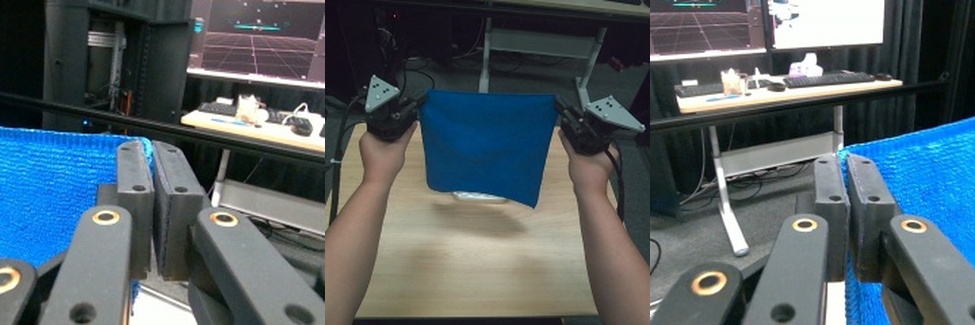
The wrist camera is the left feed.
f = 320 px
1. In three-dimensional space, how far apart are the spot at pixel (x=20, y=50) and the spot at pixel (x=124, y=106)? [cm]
Estimated: 82.9 centimetres.
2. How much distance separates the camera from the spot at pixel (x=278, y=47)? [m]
The spot at pixel (x=278, y=47) sits about 1.386 metres away.
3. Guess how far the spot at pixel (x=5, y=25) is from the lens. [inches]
Roughly 48.4 inches from the viewpoint.
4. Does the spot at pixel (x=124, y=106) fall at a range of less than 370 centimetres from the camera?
Yes.
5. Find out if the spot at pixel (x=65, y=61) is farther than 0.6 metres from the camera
Yes.
